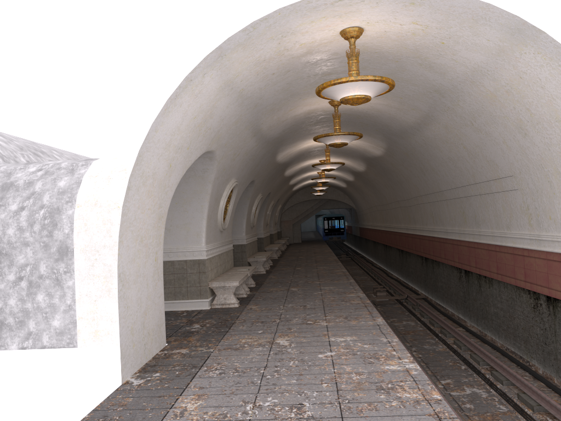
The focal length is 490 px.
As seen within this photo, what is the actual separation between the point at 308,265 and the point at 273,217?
996 centimetres

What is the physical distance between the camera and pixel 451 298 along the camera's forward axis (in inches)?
505

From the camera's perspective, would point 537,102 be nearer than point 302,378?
No

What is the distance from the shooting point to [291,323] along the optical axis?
7.70 meters

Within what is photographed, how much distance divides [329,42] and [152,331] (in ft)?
14.6

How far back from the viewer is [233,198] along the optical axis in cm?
1157

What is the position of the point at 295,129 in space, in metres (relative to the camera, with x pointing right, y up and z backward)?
(0.37, 1.97, -11.78)

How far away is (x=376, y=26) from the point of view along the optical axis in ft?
19.9

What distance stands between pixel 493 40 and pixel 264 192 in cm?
1285

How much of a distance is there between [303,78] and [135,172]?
12.1ft

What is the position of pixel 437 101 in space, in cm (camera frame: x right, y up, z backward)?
(268, 187, -830)

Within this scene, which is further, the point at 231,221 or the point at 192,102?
the point at 231,221

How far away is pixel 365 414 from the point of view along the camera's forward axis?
3.99 meters

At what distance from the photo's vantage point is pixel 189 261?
9.48m

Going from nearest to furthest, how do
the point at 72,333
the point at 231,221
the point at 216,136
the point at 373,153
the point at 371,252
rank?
1. the point at 72,333
2. the point at 216,136
3. the point at 231,221
4. the point at 373,153
5. the point at 371,252

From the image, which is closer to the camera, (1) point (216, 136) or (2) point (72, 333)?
(2) point (72, 333)

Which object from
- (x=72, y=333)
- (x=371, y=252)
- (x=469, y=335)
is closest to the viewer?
(x=72, y=333)

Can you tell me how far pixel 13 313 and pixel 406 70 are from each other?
269 inches

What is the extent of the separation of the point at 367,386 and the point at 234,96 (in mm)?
4258

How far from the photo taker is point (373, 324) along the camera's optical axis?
24.1ft

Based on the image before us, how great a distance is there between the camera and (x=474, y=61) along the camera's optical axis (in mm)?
6324

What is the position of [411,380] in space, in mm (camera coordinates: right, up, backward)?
(1284, -1665, -4755)

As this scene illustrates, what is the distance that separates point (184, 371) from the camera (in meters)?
5.43
